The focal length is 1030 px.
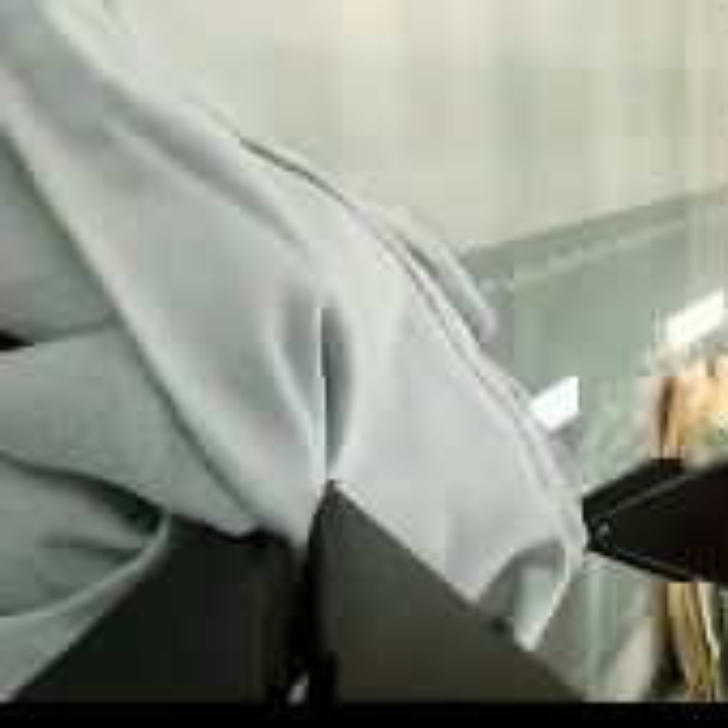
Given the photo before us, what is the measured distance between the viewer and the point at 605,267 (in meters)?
0.58

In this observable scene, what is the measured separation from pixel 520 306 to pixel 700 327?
0.29 metres

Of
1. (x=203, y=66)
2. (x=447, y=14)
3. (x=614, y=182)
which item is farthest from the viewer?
(x=614, y=182)

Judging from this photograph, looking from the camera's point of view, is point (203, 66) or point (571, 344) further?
point (571, 344)

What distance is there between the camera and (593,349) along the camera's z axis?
57.1cm

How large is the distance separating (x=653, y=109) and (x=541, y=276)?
0.614ft

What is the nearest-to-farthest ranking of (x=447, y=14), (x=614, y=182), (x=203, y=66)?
1. (x=203, y=66)
2. (x=447, y=14)
3. (x=614, y=182)

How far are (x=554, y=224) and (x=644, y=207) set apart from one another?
132 mm

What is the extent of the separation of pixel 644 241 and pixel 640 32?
12.2 cm

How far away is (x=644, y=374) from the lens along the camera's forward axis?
642mm

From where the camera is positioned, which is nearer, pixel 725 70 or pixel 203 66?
pixel 203 66

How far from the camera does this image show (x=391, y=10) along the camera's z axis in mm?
379

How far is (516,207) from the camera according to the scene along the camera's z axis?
0.48m

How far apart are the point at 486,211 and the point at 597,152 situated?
0.14 metres

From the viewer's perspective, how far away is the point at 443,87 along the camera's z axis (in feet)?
1.36

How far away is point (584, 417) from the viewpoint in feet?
1.85

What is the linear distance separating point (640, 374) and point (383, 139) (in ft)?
1.03

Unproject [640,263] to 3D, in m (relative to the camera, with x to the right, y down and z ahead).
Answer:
(0.165, -0.060, 0.625)

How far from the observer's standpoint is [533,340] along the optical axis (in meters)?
0.50

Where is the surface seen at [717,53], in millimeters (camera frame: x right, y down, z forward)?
(247, -218, 734)

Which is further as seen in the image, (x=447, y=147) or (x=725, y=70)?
(x=725, y=70)

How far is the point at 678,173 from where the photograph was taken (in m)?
0.68

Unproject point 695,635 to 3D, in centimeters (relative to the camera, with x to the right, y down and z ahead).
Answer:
(21.5, 17.6, 67.9)
